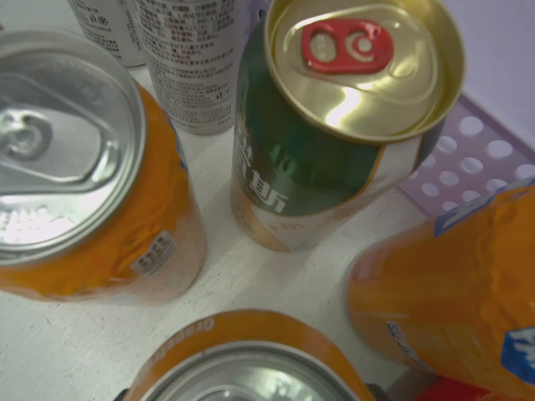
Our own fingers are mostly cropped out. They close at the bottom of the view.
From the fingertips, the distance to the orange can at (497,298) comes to 8 centimeters.
